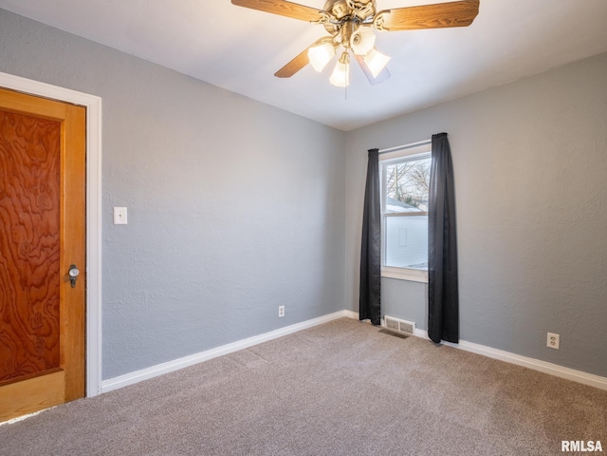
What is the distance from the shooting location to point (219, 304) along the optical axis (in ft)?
8.93

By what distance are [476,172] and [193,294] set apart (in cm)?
289

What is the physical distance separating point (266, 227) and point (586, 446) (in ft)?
9.02

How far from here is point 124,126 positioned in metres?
2.20

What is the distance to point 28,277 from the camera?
6.13 ft

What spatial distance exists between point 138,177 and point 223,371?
172 centimetres

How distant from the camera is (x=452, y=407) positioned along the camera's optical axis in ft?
6.39

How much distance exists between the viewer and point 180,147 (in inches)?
97.4

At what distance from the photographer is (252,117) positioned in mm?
2947

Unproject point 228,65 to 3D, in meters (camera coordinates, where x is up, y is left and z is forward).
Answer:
(1.31, 0.61, 2.34)

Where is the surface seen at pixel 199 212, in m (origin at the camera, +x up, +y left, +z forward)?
(0.14, 0.93, 2.60)

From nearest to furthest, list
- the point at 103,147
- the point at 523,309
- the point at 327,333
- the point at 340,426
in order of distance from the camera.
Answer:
the point at 340,426
the point at 103,147
the point at 523,309
the point at 327,333

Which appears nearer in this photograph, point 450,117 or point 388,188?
point 450,117

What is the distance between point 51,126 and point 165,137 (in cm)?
71

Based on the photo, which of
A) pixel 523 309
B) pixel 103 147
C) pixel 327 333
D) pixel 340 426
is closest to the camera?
pixel 340 426

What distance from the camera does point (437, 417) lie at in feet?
6.05

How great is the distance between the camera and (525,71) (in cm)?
243

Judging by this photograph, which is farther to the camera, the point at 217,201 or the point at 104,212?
the point at 217,201

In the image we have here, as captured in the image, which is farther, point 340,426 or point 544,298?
point 544,298

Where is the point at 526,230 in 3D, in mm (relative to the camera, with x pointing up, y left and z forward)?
(-21, -1941, 2518)

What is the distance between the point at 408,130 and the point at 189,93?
2325mm

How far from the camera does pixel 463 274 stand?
2887mm

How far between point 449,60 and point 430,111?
2.93ft
